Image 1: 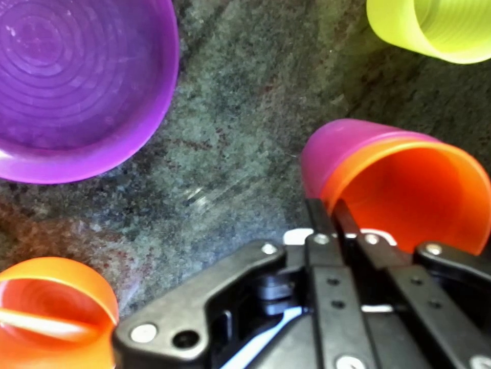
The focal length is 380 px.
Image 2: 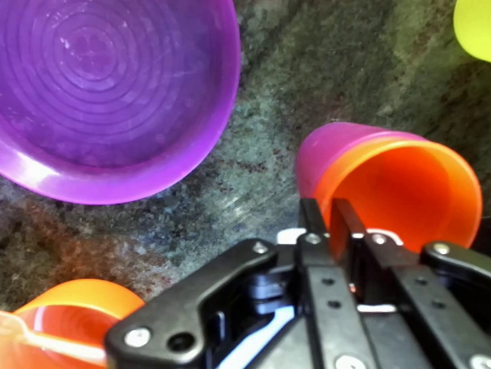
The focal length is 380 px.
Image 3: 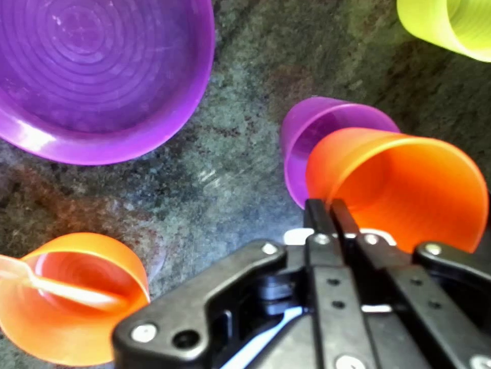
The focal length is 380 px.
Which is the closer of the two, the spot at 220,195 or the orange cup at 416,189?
orange cup at 416,189
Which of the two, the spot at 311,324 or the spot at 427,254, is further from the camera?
spot at 427,254
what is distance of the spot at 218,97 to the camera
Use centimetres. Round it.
29
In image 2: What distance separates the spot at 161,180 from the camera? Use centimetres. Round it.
25
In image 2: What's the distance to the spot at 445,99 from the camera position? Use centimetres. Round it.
25
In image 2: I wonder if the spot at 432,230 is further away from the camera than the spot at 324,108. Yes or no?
no
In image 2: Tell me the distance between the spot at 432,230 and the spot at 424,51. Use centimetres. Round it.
12
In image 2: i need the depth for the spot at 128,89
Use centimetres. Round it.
24
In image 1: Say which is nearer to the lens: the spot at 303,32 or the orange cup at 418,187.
orange cup at 418,187
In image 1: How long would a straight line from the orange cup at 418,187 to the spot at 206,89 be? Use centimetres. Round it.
16
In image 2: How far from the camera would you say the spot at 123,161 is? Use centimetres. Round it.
26
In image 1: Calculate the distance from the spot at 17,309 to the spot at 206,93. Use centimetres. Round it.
24
